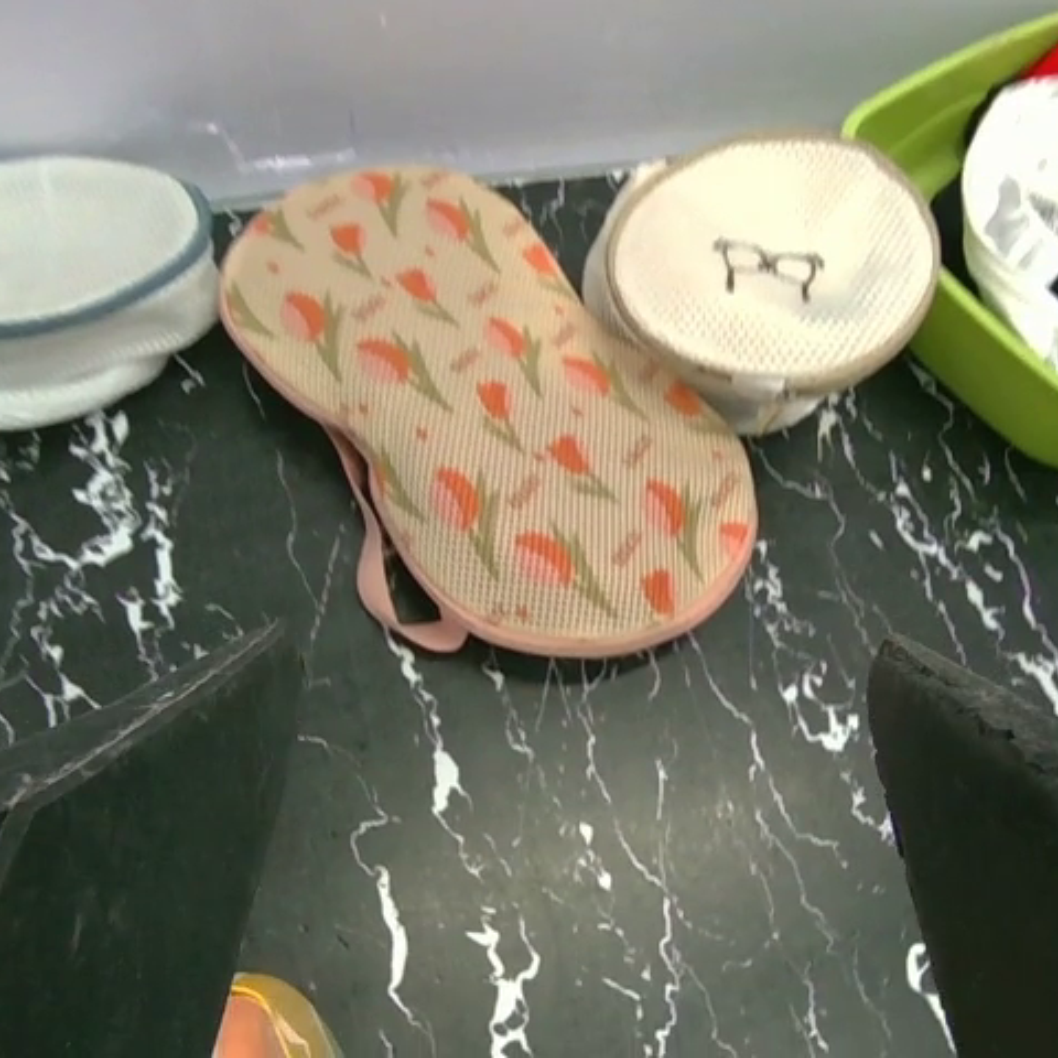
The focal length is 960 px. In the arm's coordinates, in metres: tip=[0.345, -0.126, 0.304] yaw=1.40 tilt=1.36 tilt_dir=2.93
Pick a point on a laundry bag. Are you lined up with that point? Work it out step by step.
Laundry bag: pixel (549, 474)
Where the gripper would land if lowered vertically: (462, 900)
Error right in the image ≈ 0.025 m
Error up in the image ≈ 0.182 m
Image right, in the arm's axes = (cos(yaw), sin(yaw)) = (cos(1.40), sin(1.40)) = (0.170, 0.985)
Image up, in the arm's axes = (-sin(yaw), cos(yaw)) = (-0.985, 0.170)
Move = error right · image right + error up · image up = 0.025 · (0.170, 0.985) + 0.182 · (-0.985, 0.170) = (-0.175, 0.056) m
Goal = tip + move = (0.345, -0.126) + (-0.175, 0.056) = (0.170, -0.070) m
Distance to move = √((-0.175)² + 0.056²) = 0.184 m
Lined up (within 0.02 m)? 0.184 ≥ 0.02, so no
